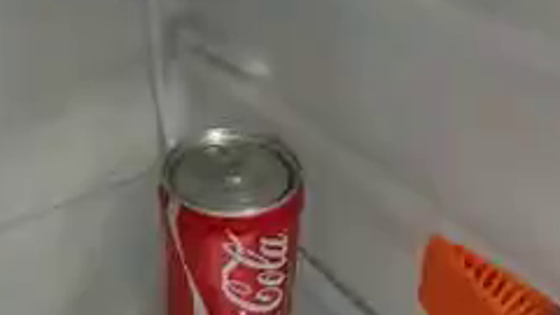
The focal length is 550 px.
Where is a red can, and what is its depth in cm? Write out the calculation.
Position in the image: (232, 267)
Endpoints: (164, 259), (295, 259)
Span in the image = 295 - 164 = 131 px
Actual span: about 5.1 cm
Distance from the camera = focal length * actual span / span in the image = 550 * 5.1 / 131 = 21.4 cm
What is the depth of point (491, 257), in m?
0.209
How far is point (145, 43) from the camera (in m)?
0.360
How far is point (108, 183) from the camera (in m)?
0.378
